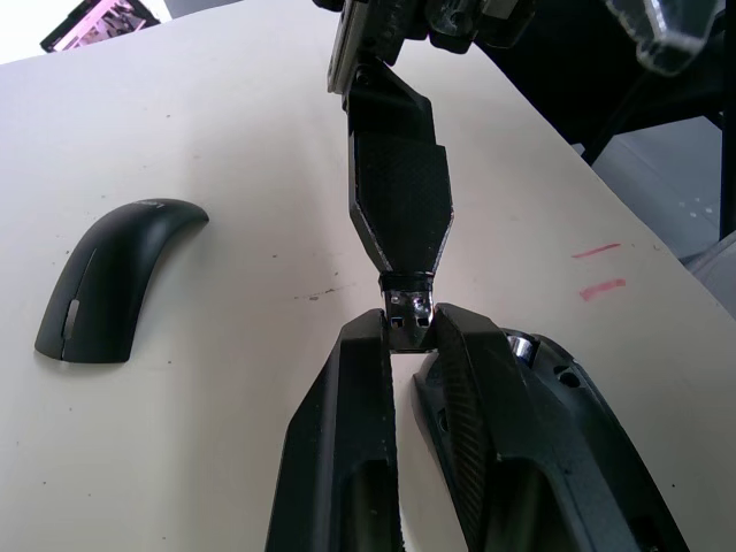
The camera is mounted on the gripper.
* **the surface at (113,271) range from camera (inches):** 8.5
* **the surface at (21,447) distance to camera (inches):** 7.6
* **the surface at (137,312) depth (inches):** 8.7
